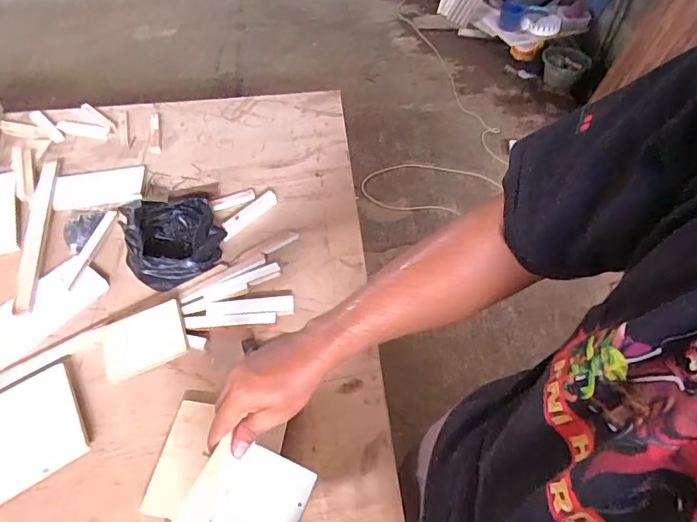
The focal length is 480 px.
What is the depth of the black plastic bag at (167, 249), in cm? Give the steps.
Opposite edges: (123, 232), (226, 232)
Physical size ≈ 19.4 cm
Size in the image = 226 - 123 = 103 px
Distance from the camera = focal length · physical size / size in the image = 480 · 19.4 / 103 = 90.4 cm
